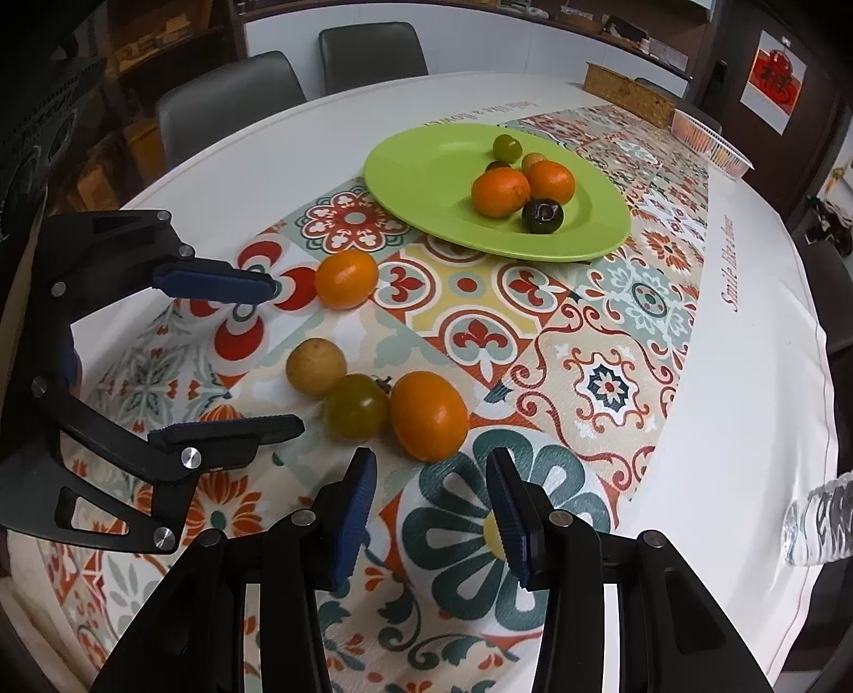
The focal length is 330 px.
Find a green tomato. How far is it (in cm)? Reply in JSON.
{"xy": [356, 403], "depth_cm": 12.6}
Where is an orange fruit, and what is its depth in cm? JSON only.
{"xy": [427, 410], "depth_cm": 12.1}
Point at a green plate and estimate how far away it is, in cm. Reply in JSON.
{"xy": [421, 174], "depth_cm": 23.8}
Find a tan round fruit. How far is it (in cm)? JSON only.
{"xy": [315, 364], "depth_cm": 13.2}
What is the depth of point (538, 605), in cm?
10.8
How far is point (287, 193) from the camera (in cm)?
23.3
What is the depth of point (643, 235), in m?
0.234
